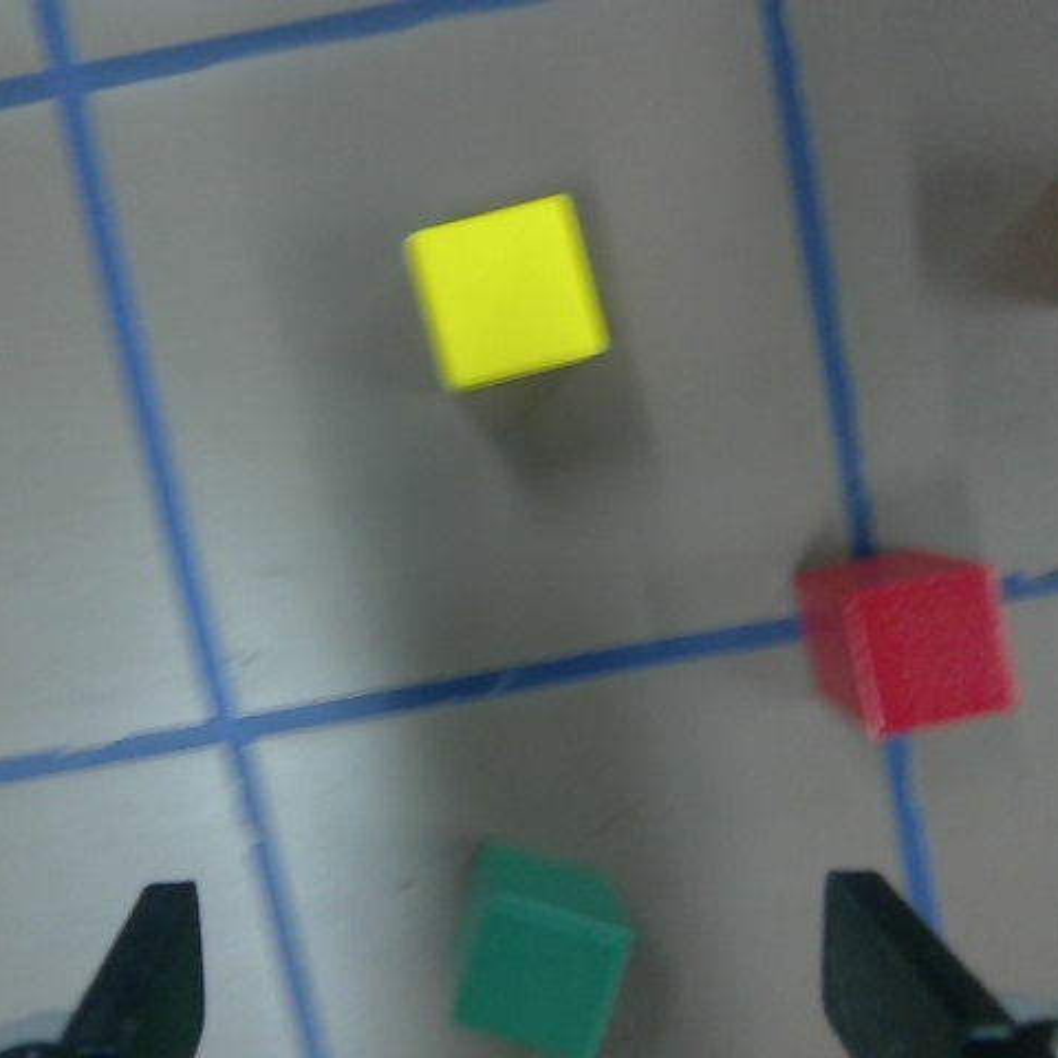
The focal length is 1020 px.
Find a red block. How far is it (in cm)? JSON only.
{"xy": [907, 629], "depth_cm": 34.2}
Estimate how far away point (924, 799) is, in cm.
40.8
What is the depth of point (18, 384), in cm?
40.5
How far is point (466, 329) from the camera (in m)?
0.345
